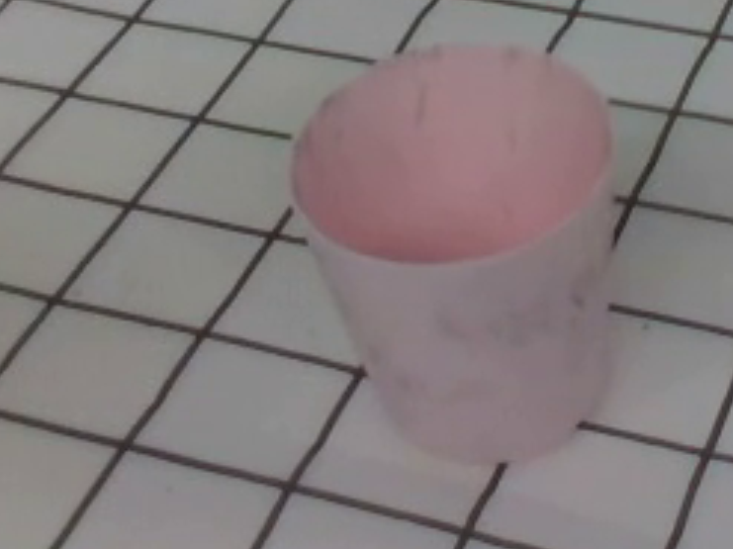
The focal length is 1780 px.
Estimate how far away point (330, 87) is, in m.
0.568
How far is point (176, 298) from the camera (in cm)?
50.6
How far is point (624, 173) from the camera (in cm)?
53.2
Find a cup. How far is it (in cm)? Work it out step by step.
Position in the image: (452, 176)
Opposite edges: (452, 45), (452, 455)
Apparent span = 455 − 45 = 410 px
Physical span ≈ 10.4 cm
Depth = focal length × physical span ÷ apparent span = 1780 × 10.4 ÷ 410 = 45.2 cm
